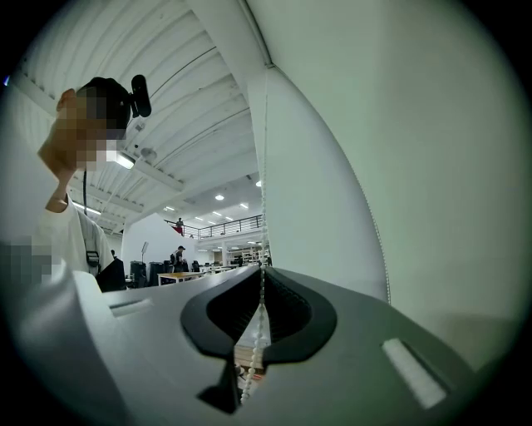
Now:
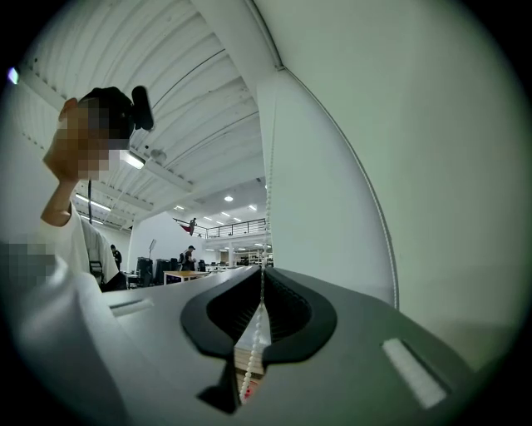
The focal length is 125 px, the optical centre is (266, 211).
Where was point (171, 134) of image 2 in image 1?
[161, 132]
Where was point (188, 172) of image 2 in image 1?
[178, 171]
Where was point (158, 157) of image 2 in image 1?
[148, 156]
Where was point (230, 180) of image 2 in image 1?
[220, 178]
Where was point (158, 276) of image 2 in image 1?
[152, 279]
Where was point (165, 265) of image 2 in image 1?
[158, 267]
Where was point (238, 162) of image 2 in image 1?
[228, 160]
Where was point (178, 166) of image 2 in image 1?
[168, 165]
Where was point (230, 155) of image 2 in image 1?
[220, 152]
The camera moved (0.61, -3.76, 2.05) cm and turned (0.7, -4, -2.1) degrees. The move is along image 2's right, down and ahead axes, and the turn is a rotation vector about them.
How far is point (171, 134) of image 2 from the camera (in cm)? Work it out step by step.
In image 1: (161, 132)
Lens distortion: too large to triangulate
Depth by eye: about 118.6 cm
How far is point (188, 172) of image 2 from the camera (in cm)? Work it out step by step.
In image 1: (178, 171)
Lens distortion: too large to triangulate
Depth by eye: about 188.5 cm
